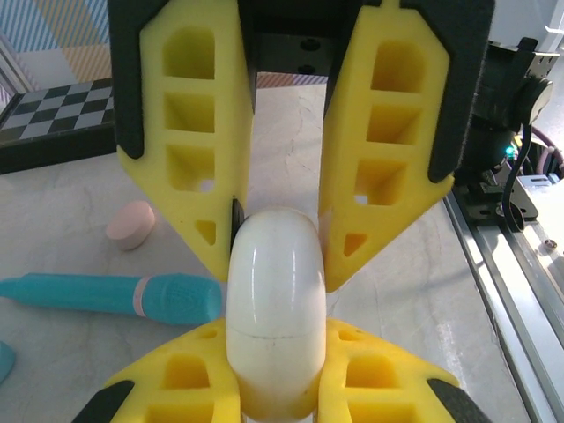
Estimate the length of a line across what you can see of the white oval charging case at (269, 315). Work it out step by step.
Physical size: about 1.9 cm
Endpoints: (226, 315), (326, 315)
Apparent size = 326 - 226 = 100 px
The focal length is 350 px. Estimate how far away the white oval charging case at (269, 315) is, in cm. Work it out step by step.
Depth = focal length * physical size / apparent size = 350 * 1.9 / 100 = 6.7 cm
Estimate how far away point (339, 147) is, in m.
0.073
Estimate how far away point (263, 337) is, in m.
0.060
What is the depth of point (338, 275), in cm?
7.9
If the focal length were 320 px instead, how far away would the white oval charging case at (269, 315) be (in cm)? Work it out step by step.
Depth = focal length * physical size / apparent size = 320 * 1.9 / 100 = 6.1 cm
